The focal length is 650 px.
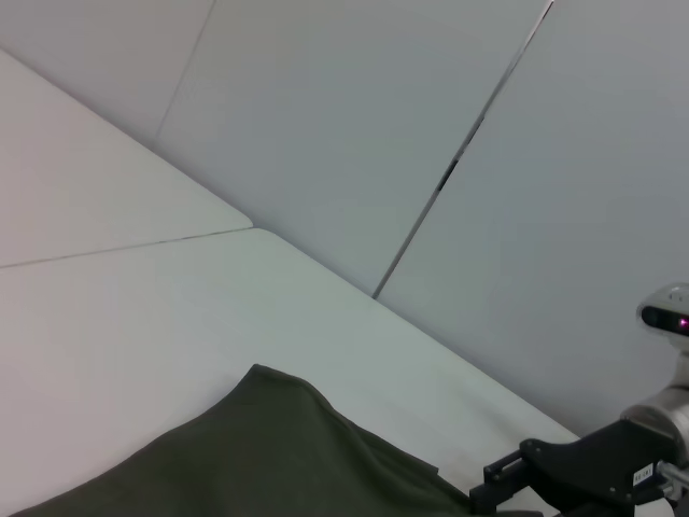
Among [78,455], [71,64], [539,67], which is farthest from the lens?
[71,64]

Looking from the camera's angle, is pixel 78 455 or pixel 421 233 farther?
pixel 421 233

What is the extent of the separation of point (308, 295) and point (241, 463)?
1.177ft

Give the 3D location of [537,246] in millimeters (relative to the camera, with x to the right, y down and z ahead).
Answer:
(232, -19, 763)

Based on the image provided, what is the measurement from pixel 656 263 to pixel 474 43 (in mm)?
317

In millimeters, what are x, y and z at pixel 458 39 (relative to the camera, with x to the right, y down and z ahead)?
(138, -256, 756)

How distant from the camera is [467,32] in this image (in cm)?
75.1

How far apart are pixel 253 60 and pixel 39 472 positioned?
24.77 inches

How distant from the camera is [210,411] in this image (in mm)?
429

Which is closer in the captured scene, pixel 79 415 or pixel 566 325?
pixel 79 415

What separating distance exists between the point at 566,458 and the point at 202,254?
409 millimetres

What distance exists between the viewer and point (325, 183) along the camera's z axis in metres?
0.839

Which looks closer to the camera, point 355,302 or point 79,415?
point 79,415

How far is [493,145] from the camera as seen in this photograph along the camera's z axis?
761 millimetres

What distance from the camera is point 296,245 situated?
2.833 feet

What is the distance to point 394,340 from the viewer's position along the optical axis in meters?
0.742

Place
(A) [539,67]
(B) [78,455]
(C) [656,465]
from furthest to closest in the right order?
1. (A) [539,67]
2. (C) [656,465]
3. (B) [78,455]

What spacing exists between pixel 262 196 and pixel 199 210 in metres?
0.102

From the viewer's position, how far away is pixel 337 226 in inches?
33.17

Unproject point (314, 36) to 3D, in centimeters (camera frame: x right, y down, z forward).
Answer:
(-2.7, -27.9, 81.3)

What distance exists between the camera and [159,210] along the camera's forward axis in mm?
737

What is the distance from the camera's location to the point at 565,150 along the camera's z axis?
28.99 inches

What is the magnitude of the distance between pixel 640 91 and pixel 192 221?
510mm
